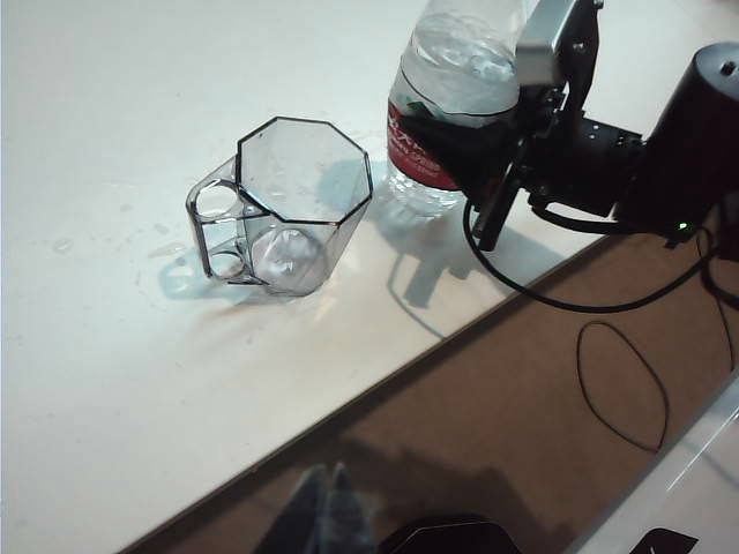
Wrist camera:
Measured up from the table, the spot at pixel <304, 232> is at 8.9 centimetres.
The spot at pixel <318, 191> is 4.9 centimetres above the table.
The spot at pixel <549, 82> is 17.2 centimetres above the table.
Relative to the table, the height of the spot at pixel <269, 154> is 8.1 centimetres.
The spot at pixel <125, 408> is 0.0 centimetres above the table.
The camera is 34.1 centimetres above the table.
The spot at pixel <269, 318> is 0.0 centimetres above the table.
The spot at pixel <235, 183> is 9.7 centimetres above the table.
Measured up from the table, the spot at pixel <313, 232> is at 9.1 centimetres.
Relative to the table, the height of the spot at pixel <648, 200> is 13.3 centimetres.
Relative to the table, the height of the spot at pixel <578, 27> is 19.6 centimetres.
